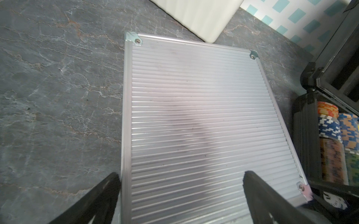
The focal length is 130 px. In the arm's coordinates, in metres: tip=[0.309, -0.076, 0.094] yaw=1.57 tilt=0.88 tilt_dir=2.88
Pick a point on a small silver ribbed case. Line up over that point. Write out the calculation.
Small silver ribbed case: pixel (194, 116)
Spot straight below the gripper: (162, 171)
Gap right in the image ≈ 0.025 m
Gap up in the image ≈ 0.059 m
Image right, in the arm's axes = (cos(yaw), sin(yaw)) = (cos(1.57), sin(1.57)) = (0.001, 1.000)
Image up, in the arm's axes = (-sin(yaw), cos(yaw)) = (-1.000, 0.001)
Move = gap right × image right + gap up × image up = 0.025 × (0.001, 1.000) + 0.059 × (-1.000, 0.001) = (-0.059, 0.025) m
Goal = tip + move = (0.309, -0.076) + (-0.059, 0.025) = (0.250, -0.051) m
Distance to move = √((-0.059)² + 0.025²) = 0.064 m
Lined up before moving (within 0.02 m)? 0.064 ≥ 0.02, so no
